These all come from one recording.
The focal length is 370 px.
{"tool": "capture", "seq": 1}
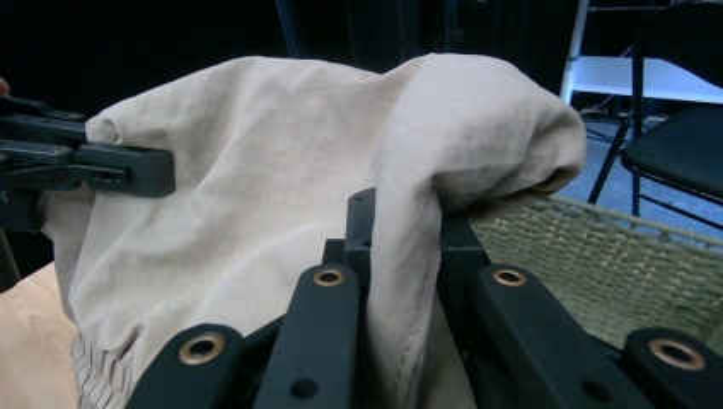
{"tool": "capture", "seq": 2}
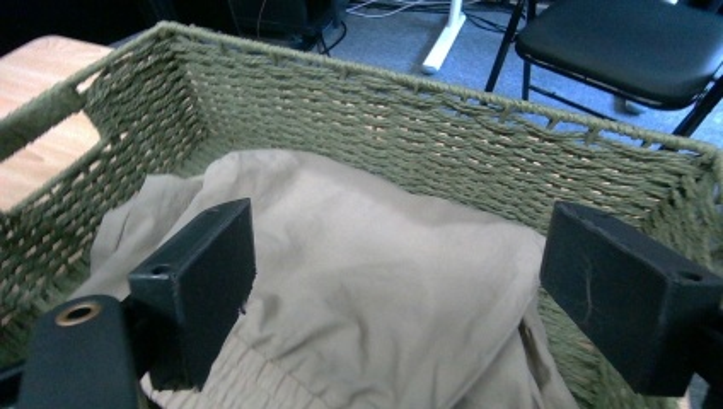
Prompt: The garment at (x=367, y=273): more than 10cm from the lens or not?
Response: Yes.

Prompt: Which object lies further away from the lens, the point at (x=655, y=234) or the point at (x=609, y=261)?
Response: The point at (x=655, y=234).

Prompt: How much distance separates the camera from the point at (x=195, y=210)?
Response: Roughly 25.4cm.

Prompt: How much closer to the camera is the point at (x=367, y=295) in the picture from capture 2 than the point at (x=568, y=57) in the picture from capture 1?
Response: 132.4cm.

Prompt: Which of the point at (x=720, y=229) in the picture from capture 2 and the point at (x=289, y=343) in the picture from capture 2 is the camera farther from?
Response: The point at (x=289, y=343) in the picture from capture 2.

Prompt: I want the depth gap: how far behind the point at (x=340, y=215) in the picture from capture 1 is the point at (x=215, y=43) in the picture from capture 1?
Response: Roughly 117.9cm.

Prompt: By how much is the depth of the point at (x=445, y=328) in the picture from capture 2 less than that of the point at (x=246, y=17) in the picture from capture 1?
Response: 122.0cm.

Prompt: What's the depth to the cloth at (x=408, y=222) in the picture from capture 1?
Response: Roughly 7.4cm.

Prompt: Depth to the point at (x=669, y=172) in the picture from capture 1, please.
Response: Roughly 83.2cm.

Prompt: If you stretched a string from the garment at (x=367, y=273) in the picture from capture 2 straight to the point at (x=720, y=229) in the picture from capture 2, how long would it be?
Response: Roughly 18.4cm.

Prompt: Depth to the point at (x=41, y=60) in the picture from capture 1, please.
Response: Roughly 91.3cm.

